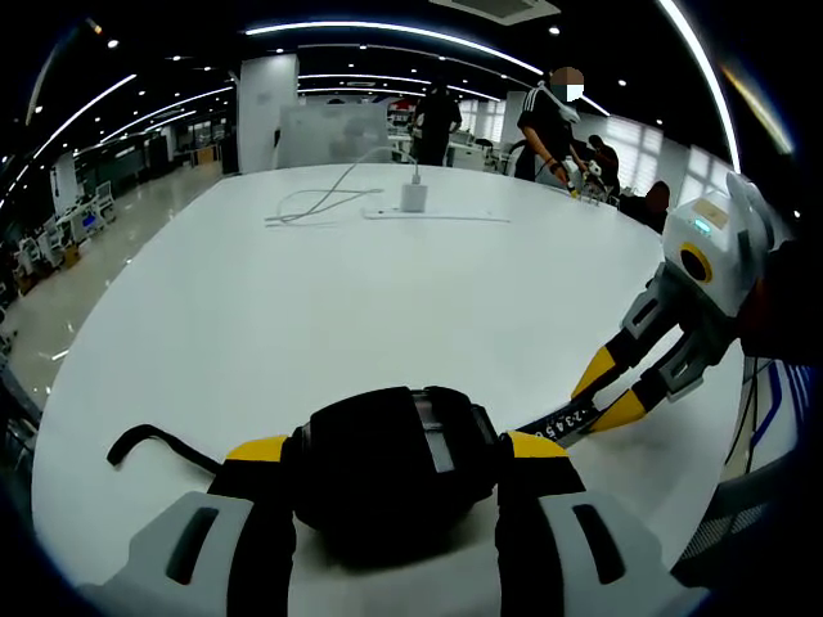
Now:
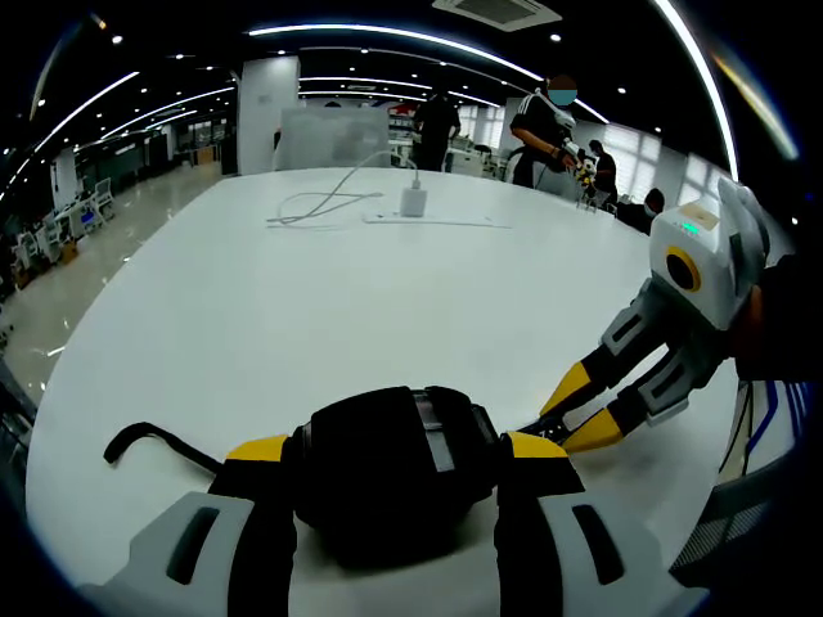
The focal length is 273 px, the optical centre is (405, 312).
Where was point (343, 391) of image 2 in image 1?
[344, 390]
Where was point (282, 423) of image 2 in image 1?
[282, 424]
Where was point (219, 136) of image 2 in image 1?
[219, 136]
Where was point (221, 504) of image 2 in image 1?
on the gripper
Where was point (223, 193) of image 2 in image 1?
[223, 193]
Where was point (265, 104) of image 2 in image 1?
[264, 103]
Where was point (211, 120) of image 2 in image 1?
[211, 120]
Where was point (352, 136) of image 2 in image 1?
[352, 133]
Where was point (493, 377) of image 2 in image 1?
[496, 373]
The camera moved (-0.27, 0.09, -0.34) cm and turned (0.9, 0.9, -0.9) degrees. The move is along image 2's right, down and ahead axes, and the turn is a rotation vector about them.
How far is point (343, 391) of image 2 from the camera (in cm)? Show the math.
Same point in image 1: (344, 390)
Lens distortion: small
Without the rotation = (344, 390) rotated by (-0.9, -0.9, 0.9) degrees = (338, 394)
Shift in x = 338 − 343 = -5 px, too small to triangulate
Depth by eye ≈ 18.0 cm
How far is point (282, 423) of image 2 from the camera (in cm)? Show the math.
Same point in image 1: (282, 424)
Lens distortion: too large to triangulate
Depth by eye ≈ 15.2 cm
